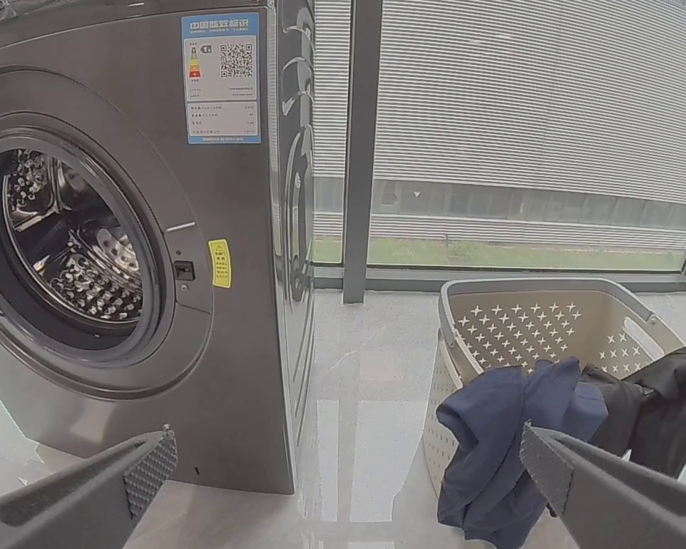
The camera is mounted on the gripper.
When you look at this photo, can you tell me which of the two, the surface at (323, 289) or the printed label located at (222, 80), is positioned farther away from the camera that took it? the surface at (323, 289)
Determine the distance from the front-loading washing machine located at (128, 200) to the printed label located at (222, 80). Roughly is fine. 17 cm
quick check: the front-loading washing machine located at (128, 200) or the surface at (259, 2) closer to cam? the surface at (259, 2)
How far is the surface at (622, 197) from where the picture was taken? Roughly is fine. 115 cm
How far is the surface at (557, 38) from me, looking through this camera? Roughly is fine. 89 cm
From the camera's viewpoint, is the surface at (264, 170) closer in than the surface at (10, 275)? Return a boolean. true
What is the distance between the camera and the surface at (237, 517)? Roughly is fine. 57 cm
